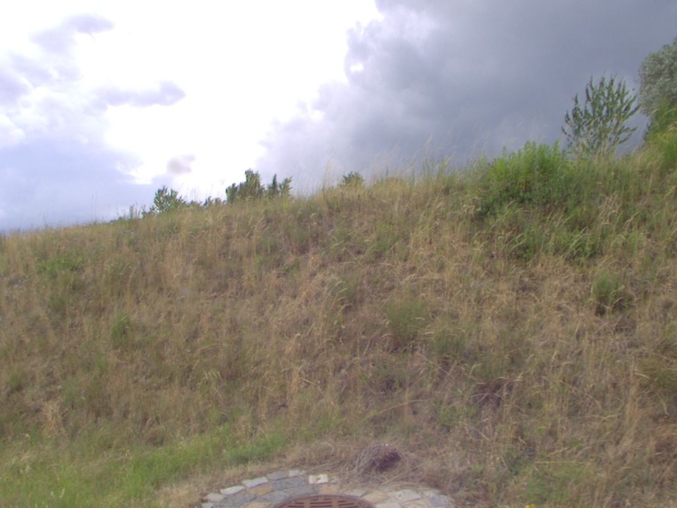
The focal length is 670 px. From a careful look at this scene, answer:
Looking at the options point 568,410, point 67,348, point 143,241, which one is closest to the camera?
point 568,410

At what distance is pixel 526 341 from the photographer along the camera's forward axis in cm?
671

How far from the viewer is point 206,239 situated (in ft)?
38.8

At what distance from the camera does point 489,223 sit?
29.7 feet

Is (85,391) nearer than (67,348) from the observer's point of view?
Yes

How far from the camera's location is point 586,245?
7.92m

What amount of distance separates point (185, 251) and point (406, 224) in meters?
4.13

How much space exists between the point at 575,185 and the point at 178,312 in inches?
232

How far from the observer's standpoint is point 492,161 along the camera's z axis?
10386mm

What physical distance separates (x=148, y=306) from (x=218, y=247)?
1646 millimetres

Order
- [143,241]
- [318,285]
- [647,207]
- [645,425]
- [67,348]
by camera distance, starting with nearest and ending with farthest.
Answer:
1. [645,425]
2. [647,207]
3. [318,285]
4. [67,348]
5. [143,241]

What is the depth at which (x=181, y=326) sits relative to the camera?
9.41m

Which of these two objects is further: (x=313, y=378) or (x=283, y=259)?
(x=283, y=259)

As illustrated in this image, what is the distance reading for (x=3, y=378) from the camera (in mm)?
10033

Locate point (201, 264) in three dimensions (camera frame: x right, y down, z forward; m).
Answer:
(-2.28, 0.18, 11.18)

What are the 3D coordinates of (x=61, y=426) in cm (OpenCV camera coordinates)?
(-344, 207, 824)

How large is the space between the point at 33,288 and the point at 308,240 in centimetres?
631

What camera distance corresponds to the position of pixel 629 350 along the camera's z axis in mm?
6341

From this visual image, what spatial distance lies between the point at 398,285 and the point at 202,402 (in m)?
2.75

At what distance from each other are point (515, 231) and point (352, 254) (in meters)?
2.43

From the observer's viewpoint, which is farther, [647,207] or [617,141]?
[617,141]

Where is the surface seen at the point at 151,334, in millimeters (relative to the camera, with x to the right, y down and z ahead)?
(-2686, 1111, 9557)

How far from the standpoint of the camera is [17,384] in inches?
385
